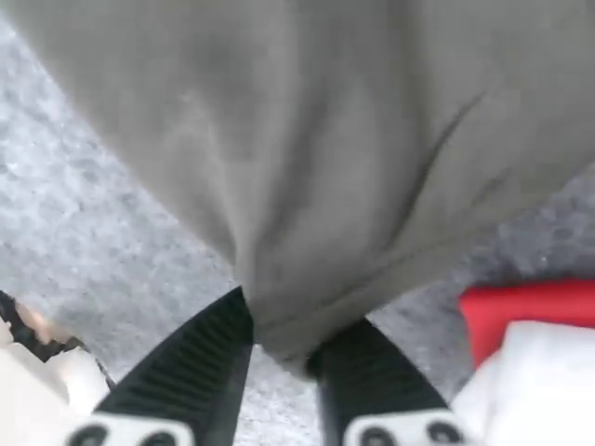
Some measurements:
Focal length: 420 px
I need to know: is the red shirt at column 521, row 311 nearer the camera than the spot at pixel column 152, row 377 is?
Nope.
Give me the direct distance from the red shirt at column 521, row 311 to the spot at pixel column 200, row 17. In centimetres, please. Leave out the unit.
12.2
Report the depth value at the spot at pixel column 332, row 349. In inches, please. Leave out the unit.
4.0
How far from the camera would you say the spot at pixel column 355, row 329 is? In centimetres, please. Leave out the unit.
11.1
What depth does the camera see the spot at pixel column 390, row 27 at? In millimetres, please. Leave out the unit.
100
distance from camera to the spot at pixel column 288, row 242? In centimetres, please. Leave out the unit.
12.6
